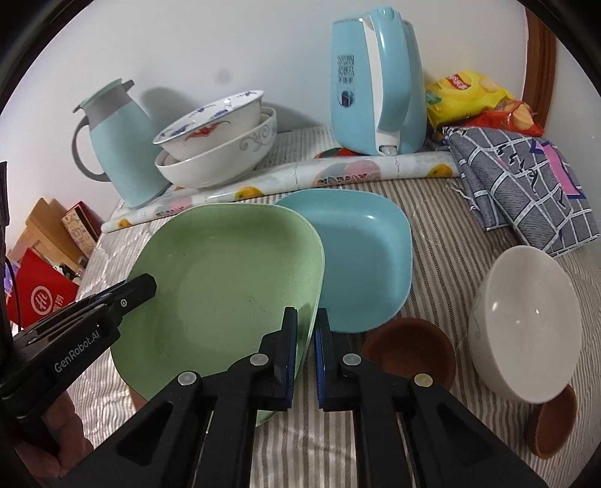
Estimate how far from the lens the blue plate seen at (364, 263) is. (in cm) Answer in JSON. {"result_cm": 20.7}
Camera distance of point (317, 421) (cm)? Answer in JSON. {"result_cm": 14.3}
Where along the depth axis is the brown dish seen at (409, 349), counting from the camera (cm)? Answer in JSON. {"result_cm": 14.9}
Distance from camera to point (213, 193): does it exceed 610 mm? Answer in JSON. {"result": false}
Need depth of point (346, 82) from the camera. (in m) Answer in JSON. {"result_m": 0.225}
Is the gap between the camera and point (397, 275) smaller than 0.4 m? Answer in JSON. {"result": true}
